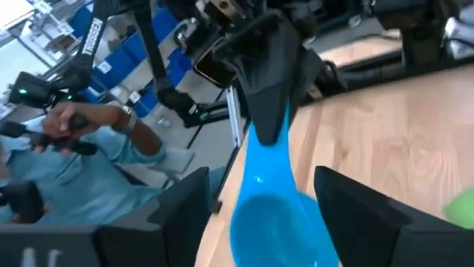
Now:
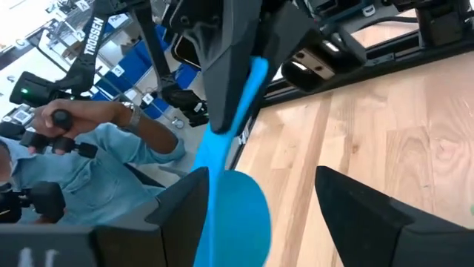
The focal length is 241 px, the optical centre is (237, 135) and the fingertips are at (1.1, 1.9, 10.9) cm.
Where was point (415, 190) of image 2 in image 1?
[396, 192]
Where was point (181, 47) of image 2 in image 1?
[202, 62]
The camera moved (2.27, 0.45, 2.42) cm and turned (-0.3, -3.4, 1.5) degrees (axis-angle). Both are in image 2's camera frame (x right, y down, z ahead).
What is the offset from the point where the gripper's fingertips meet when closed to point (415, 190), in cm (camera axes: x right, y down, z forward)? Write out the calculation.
Match in image 1: (396, 192)
Lens distortion: small
Corrected for the turn = (396, 192) rotated by (0.3, 3.4, -1.5) degrees = (419, 189)
Shift in x = 419 − 415 = 4 px, too small to triangulate
Depth by eye ≈ 26.2 cm
Right of the camera ≈ 19.6 cm
Down from the camera ≈ 6.1 cm
From the fingertips = (right, down, depth) − fingertips = (19.6, 6.1, 26.2) − (1.1, 1.9, 10.9) = (18.5, 4.2, 15.3) cm
Would the fingertips close on that exact spot? no
